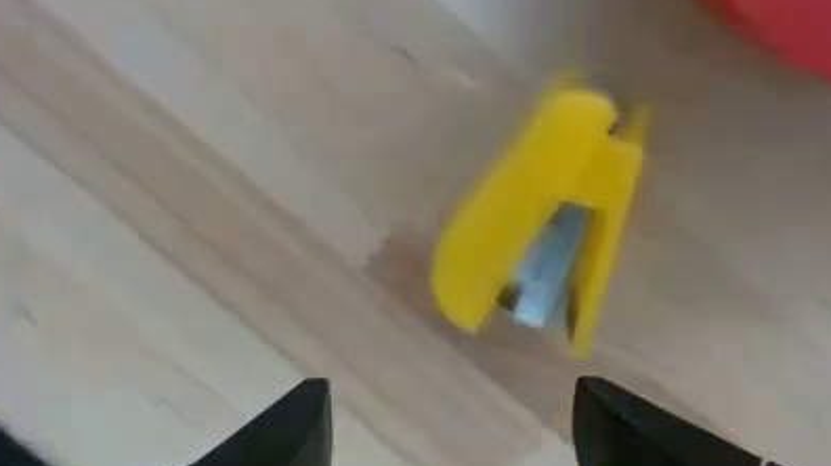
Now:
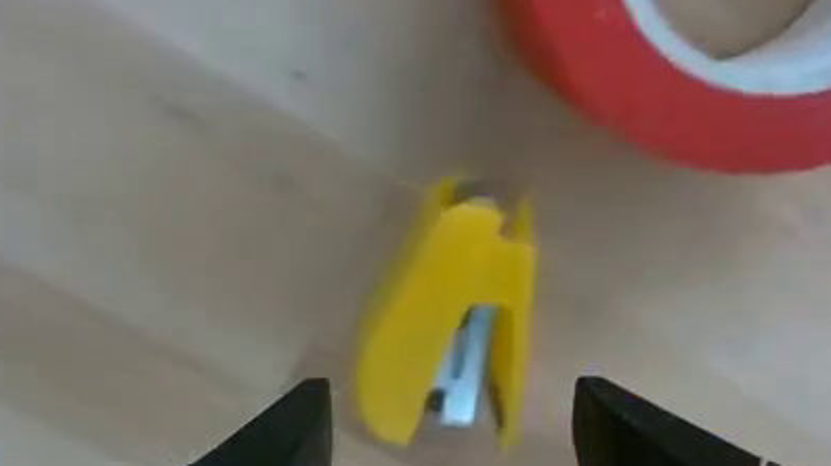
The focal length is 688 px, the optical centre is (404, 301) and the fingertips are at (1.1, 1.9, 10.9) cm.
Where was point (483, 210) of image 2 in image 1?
[595, 102]
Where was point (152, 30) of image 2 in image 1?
out of view
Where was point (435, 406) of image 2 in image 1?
[507, 303]
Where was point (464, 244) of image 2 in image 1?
[568, 137]
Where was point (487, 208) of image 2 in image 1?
[600, 101]
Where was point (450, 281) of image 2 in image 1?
[544, 173]
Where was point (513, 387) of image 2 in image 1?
[590, 296]
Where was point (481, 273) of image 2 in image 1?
[580, 171]
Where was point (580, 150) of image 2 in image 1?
[718, 64]
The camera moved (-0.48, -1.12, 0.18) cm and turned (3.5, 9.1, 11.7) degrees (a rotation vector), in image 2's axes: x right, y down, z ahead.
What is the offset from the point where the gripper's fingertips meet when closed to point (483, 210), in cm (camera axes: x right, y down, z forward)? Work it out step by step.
In image 1: (595, 102)
Lens distortion: small
Corrected for the turn = (595, 102) rotated by (-3.5, -9.1, -11.7) degrees = (442, 129)
Parallax in y = 129 - 210 = -81 px
Pixels from centre = 129 - 301 = -172 px
Depth = (focal length * move down - pixels from centre * move ahead) / parallax = (688 * (-1.12) - (-172) * 0.18) / (-81) = (-770.56 - (-30.96)) / (-81) = -739.6 / (-81) = 9.1 cm
Right of the camera = (x - centre x) * depth / focal length = (483 - 404) * 9.1 / 688 = 1.0 cm
Down from the camera = (y - centre y) * depth / focal length = (210 - 301) * 9.1 / 688 = -1.2 cm
From the fingertips = (right, down, depth) - fingertips = (1.0, -1.2, 9.1) - (1.1, 1.9, 10.9) = (-0.1, -3.1, -1.8) cm
Between the fingers? no
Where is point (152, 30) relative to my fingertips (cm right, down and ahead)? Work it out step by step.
In image 1: out of view, so can't triangulate
Estimated depth: about 9.8 cm
Right of the camera = (x - centre x) * depth / focal length = (152 - 404) * 9.8 / 688 = -3.6 cm
Down from the camera = (y - centre y) * depth / focal length = (30 - 301) * 9.8 / 688 = -3.9 cm
From the fingertips = (right, down, depth) - fingertips = (-3.6, -3.9, 9.8) - (1.1, 1.9, 10.9) = (-4.7, -5.8, -1.1) cm
Between the fingers? no
